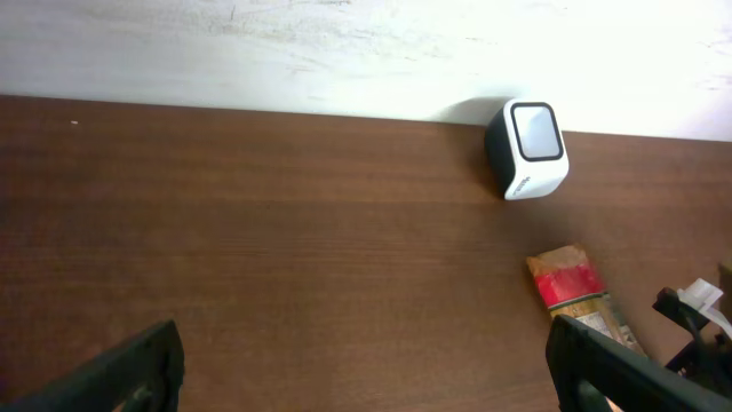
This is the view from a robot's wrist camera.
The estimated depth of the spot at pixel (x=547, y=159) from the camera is 50.3 cm.
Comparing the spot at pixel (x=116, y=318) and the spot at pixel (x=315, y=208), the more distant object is the spot at pixel (x=315, y=208).
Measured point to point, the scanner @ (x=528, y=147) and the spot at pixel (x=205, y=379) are 47.1 cm apart.
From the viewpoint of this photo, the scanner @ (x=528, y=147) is 50.1 cm away.
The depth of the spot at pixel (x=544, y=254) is 50.3 cm.
